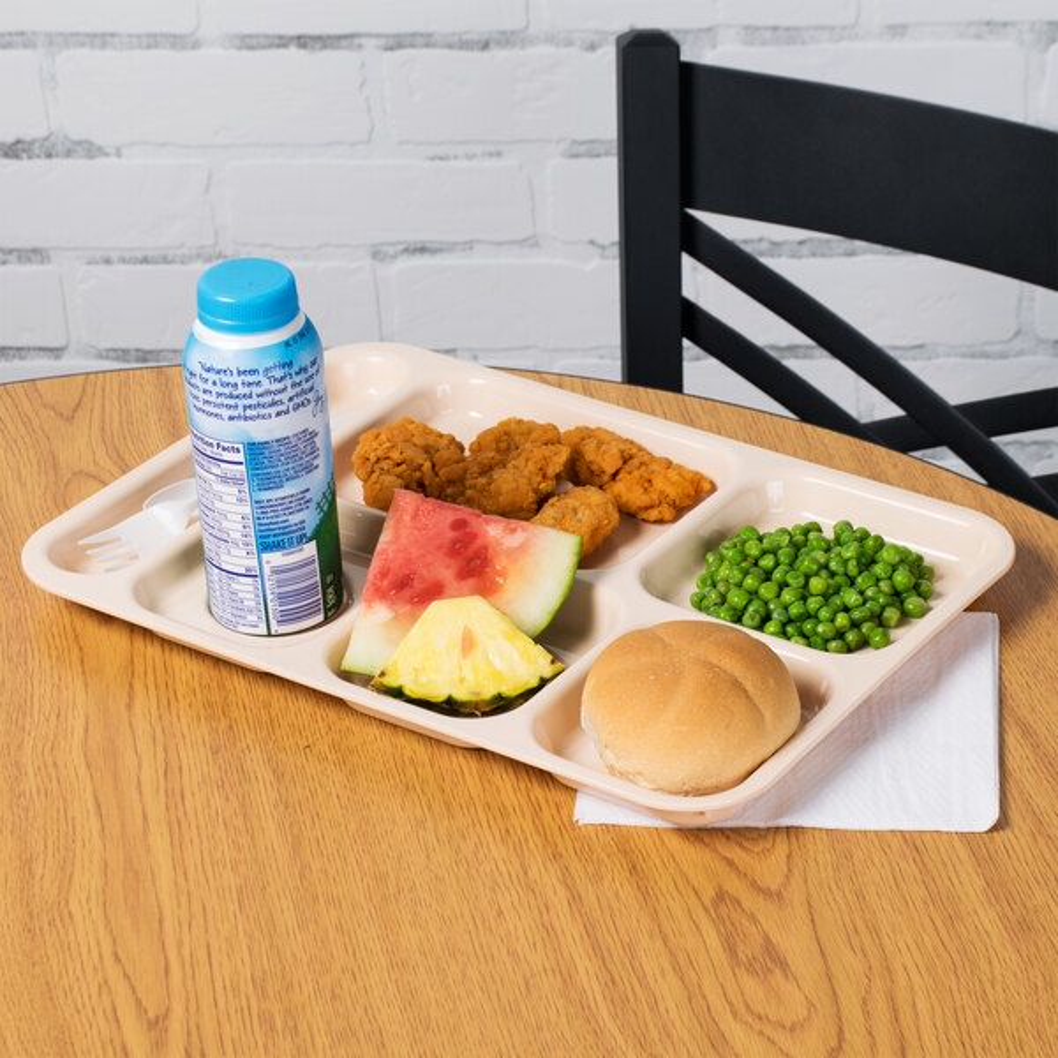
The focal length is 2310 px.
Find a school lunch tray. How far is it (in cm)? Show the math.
Location: (595, 596)
Edge pixels: (30, 540), (983, 589)
Size in the image = sqrt((983 - 30)^2 + (589 - 540)^2) = 954 px
Physical size ≈ 37.9 cm
Depth = focal length * physical size / size in the image = 2310 * 37.9 / 954 = 91.8 cm
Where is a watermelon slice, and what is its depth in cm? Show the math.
Location: (455, 572)
Edge pixels: (360, 596), (579, 542)
Size in the image = sqrt((579 - 360)^2 + (596 - 542)^2) = 226 px
Physical size ≈ 8.6 cm
Depth = focal length * physical size / size in the image = 2310 * 8.6 / 226 = 87.9 cm
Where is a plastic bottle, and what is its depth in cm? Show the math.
Location: (261, 452)
Edge pixels: (244, 258), (279, 632)
Size in the image = sqrt((279 - 244)^2 + (632 - 258)^2) = 376 px
Physical size ≈ 13.4 cm
Depth = focal length * physical size / size in the image = 2310 * 13.4 / 376 = 82.3 cm
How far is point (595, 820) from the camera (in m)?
0.799
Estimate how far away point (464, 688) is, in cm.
82.9
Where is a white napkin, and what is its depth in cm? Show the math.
Location: (891, 750)
Edge pixels: (577, 820), (997, 704)
Size in the image = sqrt((997 - 577)^2 + (820 - 704)^2) = 436 px
Physical size ≈ 15.5 cm
Depth = focal length * physical size / size in the image = 2310 * 15.5 / 436 = 82.1 cm
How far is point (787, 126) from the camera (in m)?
1.033
